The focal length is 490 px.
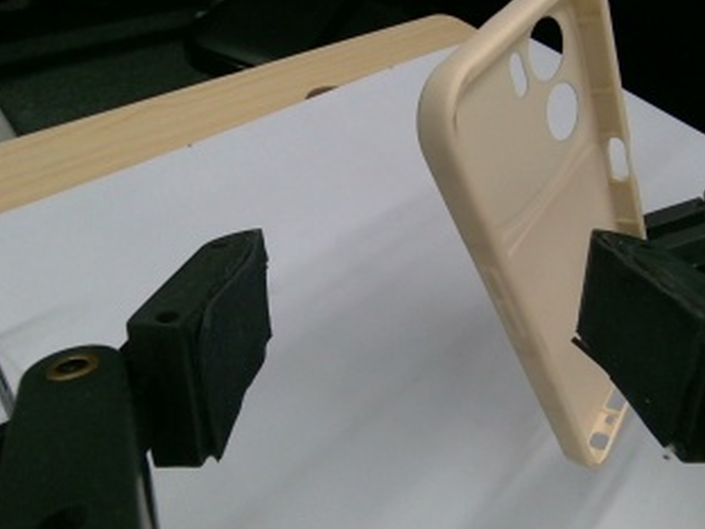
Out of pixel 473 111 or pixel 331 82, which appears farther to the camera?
pixel 331 82

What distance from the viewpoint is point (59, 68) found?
1.455 meters

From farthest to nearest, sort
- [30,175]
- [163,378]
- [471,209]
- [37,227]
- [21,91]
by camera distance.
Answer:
1. [21,91]
2. [30,175]
3. [37,227]
4. [471,209]
5. [163,378]

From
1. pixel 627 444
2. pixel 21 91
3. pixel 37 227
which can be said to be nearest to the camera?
pixel 627 444

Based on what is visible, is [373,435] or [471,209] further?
[373,435]

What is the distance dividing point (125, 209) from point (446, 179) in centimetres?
26.2

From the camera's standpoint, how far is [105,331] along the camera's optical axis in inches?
10.44

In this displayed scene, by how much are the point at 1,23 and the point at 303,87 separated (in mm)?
1594

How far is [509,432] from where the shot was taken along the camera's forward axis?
0.798ft

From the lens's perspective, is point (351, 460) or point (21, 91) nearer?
point (351, 460)

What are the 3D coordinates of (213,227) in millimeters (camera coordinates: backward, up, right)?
(-316, 23, -86)

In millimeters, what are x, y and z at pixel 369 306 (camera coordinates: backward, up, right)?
(-287, -24, 11)

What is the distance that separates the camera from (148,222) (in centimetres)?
31.4

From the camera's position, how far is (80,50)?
1.518 m

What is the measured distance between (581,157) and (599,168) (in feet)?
0.047

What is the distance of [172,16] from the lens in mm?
1701

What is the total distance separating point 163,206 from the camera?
0.323 metres

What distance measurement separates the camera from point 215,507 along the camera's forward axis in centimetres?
21.5

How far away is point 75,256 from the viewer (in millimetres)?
294

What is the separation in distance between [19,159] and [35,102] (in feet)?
3.928

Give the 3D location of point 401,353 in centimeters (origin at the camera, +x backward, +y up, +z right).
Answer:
(-26.8, -4.9, 2.7)

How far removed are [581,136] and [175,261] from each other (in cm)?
23.0

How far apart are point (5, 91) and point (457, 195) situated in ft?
5.312
